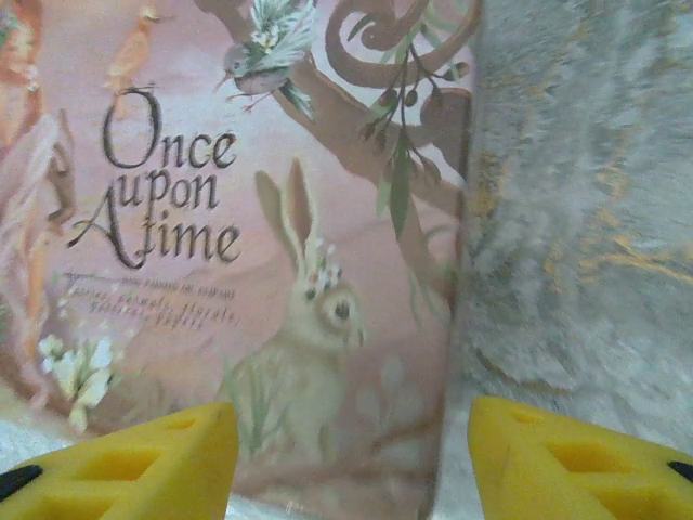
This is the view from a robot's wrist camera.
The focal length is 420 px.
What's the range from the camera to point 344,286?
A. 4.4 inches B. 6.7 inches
A
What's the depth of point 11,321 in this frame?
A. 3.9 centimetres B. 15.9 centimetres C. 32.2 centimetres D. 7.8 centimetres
B
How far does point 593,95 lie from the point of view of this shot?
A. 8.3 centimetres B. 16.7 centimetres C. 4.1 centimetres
B
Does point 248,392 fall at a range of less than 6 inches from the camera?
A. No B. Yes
B
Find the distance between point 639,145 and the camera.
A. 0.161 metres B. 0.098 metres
A
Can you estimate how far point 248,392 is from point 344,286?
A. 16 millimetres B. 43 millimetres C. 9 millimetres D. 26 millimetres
B
